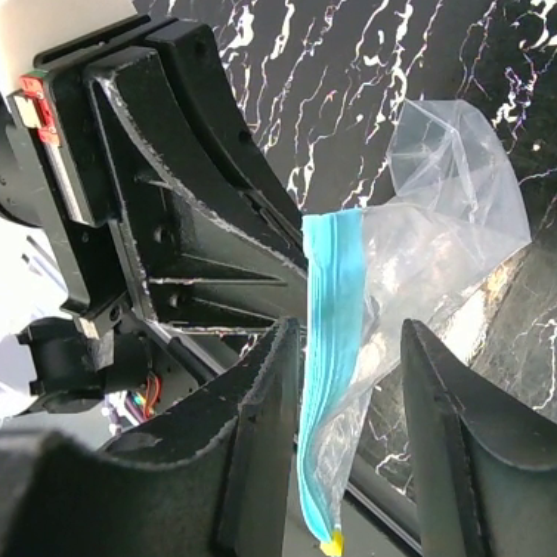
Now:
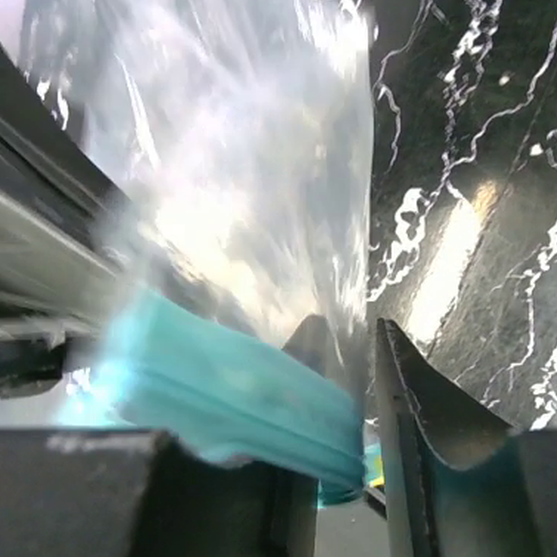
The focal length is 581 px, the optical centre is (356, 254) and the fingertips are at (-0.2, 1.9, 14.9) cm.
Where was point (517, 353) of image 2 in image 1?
[539, 397]
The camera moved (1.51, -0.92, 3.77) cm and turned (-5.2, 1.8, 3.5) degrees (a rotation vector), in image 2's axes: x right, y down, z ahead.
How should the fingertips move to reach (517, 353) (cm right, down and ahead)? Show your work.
In image 1: (539, 397)
Lens distortion: small
Corrected for the turn = (539, 397) rotated by (5.2, -1.8, -3.5) degrees = (523, 331)
Shift in y = 331 - 353 = -22 px
Pixels from centre = 331 - 254 = 77 px
Depth = (focal length × move down - pixels from centre × move ahead) / shift = (581 × (-0.92) - 77 × 3.77) / (-22) = (-534.52 - 290.29) / (-22) = -824.81 / (-22) = 37.5 cm
Right of the camera = (x - centre x) × depth / focal length = (517 - 356) × 37.5 / 581 = 10.4 cm
Down from the camera = (y - centre y) × depth / focal length = (353 - 254) × 37.5 / 581 = 6.4 cm
Offset = (right, down, depth) - fingertips = (10.4, 6.4, 37.5) - (-0.2, 1.9, 14.9) = (10.6, 4.5, 22.6) cm
Between the fingers? no
